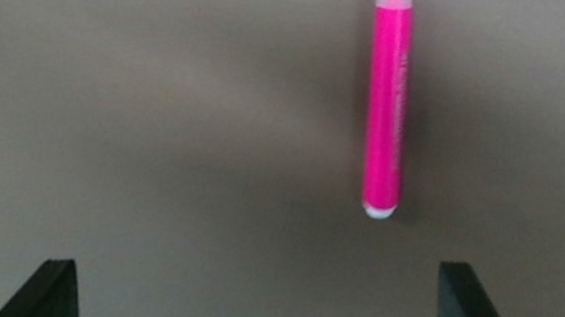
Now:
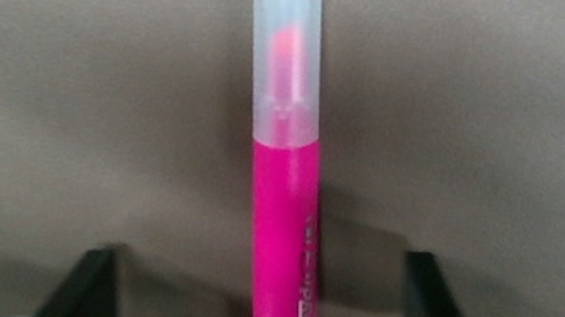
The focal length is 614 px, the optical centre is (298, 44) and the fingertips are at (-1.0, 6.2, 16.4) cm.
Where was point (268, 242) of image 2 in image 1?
[381, 62]
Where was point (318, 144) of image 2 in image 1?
[413, 11]
